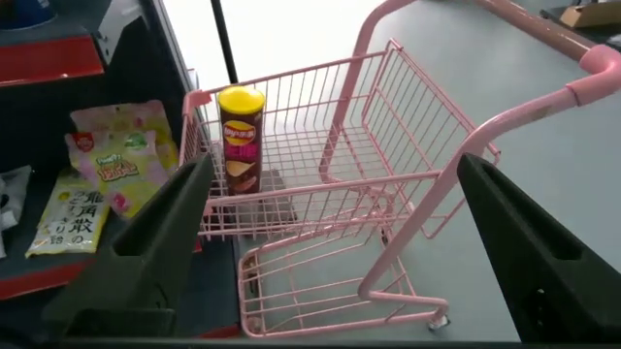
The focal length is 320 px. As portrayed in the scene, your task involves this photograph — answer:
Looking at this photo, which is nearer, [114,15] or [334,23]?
[114,15]

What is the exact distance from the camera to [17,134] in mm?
721

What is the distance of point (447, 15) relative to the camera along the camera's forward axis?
2834 mm

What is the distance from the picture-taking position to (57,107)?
0.70 metres

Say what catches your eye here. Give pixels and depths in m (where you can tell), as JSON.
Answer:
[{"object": "pink cart", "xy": [529, 107]}, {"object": "yellow lid", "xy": [241, 99], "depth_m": 0.469}]

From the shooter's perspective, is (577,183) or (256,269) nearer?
(256,269)

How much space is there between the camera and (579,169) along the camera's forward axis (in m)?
1.60

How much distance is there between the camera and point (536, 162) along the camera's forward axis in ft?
5.34

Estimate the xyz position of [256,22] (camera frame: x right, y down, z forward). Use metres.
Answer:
(-0.449, -1.284, 2.687)

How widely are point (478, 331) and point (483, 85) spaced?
67.24 inches

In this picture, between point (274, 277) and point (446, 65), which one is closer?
point (274, 277)

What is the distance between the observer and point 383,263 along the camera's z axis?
61.2 cm

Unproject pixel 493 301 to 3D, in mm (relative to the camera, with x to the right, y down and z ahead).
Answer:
(651, 454, 1121)

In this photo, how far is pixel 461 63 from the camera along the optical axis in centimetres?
235.1

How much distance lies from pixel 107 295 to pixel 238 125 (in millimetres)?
425

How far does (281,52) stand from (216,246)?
1781 millimetres

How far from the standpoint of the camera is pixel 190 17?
253.4cm

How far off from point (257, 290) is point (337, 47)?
6.581ft
